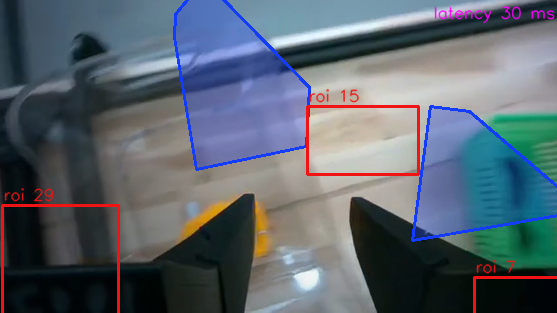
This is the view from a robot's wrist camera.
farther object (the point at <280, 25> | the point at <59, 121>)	point at <280, 25>
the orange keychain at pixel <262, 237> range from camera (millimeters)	271
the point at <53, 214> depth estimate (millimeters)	260
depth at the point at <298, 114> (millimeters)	301
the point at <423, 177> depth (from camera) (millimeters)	297
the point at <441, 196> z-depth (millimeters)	295
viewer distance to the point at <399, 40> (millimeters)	315
